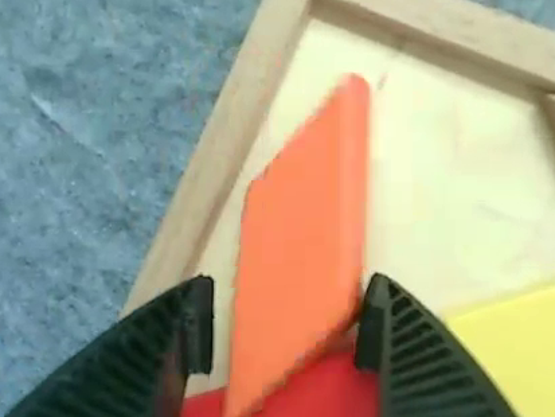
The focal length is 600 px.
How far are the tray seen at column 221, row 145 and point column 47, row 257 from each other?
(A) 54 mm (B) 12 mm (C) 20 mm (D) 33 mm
(A) 54 mm
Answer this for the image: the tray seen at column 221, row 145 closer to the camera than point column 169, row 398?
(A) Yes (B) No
(B) No
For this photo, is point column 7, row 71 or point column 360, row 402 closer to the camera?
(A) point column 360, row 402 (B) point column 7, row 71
(A) point column 360, row 402
